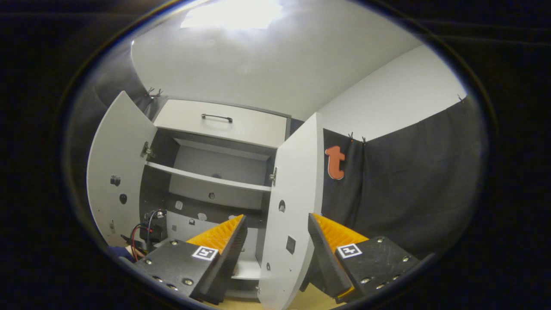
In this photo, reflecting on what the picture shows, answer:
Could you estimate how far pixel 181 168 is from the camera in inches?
23.17

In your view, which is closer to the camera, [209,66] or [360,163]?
[360,163]

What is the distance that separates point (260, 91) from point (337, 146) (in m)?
1.719

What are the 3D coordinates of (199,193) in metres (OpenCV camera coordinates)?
(-0.383, 0.199, 0.594)

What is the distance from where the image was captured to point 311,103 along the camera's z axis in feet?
7.354

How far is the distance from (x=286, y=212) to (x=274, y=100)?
233.5cm

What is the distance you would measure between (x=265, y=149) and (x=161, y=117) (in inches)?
17.11

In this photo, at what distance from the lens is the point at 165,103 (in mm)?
384

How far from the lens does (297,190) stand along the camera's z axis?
0.855 feet

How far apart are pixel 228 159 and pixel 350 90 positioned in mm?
2033

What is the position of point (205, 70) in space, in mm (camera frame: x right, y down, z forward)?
(-1056, -1466, 1459)

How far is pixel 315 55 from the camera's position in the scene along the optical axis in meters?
1.248

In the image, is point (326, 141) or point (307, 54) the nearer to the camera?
point (326, 141)

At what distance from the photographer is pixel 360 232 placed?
73.2 centimetres

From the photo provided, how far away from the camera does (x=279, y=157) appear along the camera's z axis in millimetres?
447

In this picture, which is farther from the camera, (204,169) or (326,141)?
(326,141)

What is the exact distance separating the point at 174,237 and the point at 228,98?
2.432 metres

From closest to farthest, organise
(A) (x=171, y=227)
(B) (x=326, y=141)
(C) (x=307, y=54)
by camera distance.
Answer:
1. (A) (x=171, y=227)
2. (B) (x=326, y=141)
3. (C) (x=307, y=54)

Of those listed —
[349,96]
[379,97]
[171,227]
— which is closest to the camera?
[171,227]

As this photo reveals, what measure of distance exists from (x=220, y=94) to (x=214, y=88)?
0.170 metres

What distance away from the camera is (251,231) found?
0.599m

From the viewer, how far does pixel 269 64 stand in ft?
4.850

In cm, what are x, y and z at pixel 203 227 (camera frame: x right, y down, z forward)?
(-36.0, 38.9, 53.9)
